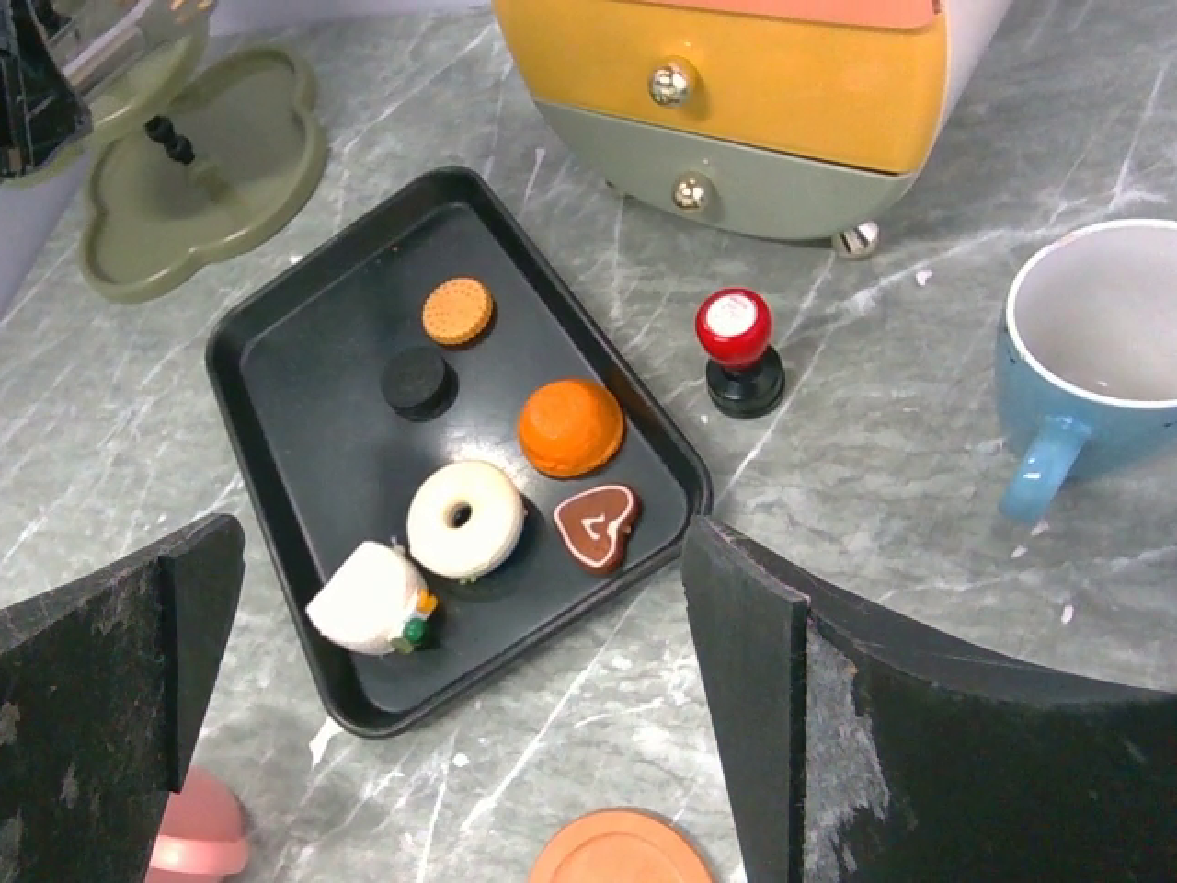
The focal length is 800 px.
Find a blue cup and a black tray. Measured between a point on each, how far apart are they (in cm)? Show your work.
Blue cup: pixel (1150, 433), depth ~ 29.2 cm
Black tray: pixel (304, 405), depth ~ 56.1 cm
Offset across the image ~ 37.5 cm
Depth offset = 56.1 - 29.2 = 26.9 cm
Straight-line distance = sqrt(offset across the image**2 + depth offset**2) = sqrt(37.5**2 + 26.9**2) = 46.2 cm
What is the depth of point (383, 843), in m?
0.412
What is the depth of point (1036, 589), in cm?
35.4
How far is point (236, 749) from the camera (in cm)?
46.7
